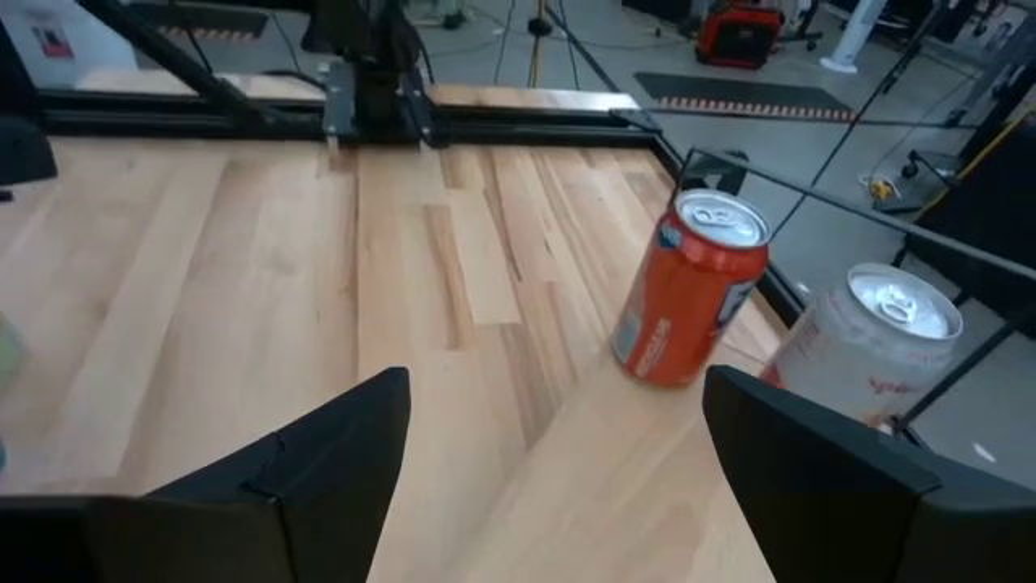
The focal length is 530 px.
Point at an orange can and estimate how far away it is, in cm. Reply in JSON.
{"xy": [703, 266], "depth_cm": 28.6}
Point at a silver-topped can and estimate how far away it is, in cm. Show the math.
Pixel: (865, 353)
Endpoints: (810, 307), (929, 387)
Apparent span = sqrt((929 - 810)**2 + (387 - 307)**2) = 143 px
Actual span ~ 6.9 cm
Depth = focal length * actual span / apparent span = 530 * 6.9 / 143 = 25.6 cm
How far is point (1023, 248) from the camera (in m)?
1.827
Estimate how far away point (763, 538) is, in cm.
8.7
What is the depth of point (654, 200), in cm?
63.8
